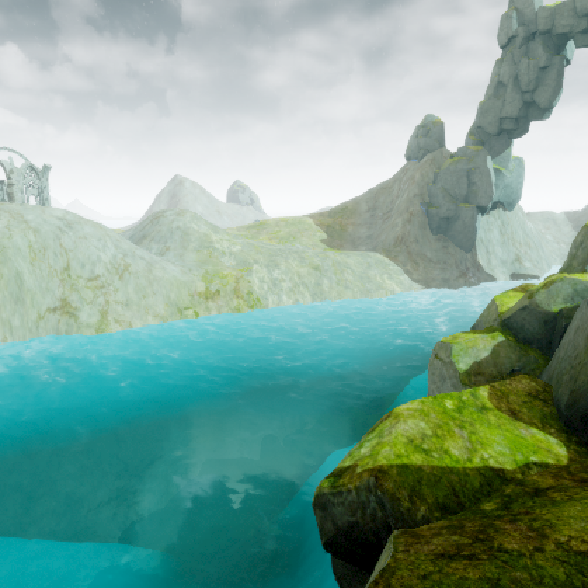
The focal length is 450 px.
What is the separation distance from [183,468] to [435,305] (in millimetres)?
30587

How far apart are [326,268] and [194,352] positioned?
16.8m

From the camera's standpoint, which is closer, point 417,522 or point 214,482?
point 417,522

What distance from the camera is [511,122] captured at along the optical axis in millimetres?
51481

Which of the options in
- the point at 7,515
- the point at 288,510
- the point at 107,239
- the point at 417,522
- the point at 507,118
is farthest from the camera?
the point at 507,118

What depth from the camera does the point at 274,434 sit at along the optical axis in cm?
2893

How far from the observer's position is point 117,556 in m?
14.2

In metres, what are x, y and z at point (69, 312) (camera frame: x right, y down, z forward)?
(-15.44, 1.28, 29.94)

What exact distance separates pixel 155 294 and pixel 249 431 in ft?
43.1

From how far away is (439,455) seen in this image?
25.0 feet

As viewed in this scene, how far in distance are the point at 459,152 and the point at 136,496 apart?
48.3 meters

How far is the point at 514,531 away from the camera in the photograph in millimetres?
5308

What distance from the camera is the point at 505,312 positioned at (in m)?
14.9

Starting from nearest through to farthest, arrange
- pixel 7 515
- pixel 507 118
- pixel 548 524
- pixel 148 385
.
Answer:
pixel 548 524
pixel 7 515
pixel 148 385
pixel 507 118

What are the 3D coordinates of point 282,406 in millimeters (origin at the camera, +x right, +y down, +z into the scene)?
(-862, 8037, 31736)

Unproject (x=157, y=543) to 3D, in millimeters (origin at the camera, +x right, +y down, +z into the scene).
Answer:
(-6568, 12025, 20874)

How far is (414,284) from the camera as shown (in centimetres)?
4689

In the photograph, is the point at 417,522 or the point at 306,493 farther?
the point at 306,493

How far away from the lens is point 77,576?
12699 millimetres

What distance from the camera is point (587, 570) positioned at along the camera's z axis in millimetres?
4418

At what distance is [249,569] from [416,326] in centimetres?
2903

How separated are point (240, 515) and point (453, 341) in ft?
47.6
